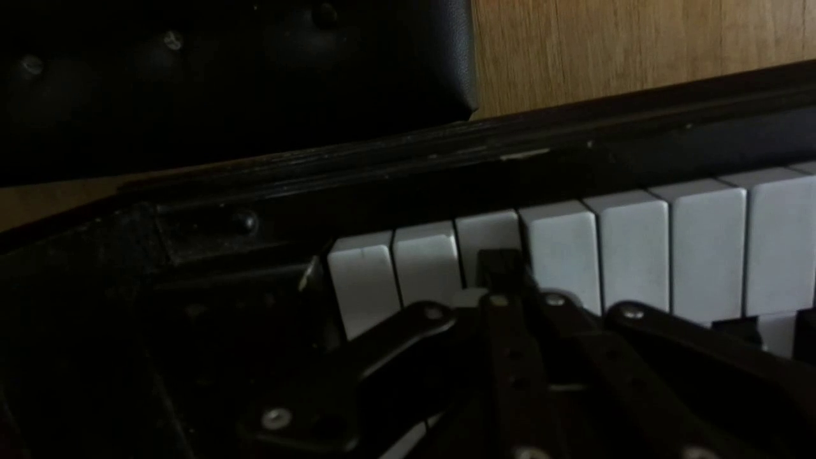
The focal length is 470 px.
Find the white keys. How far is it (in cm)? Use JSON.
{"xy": [638, 256], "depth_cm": 15.9}
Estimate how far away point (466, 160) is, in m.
0.169
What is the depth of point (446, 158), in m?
0.170
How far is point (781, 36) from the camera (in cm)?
81.2
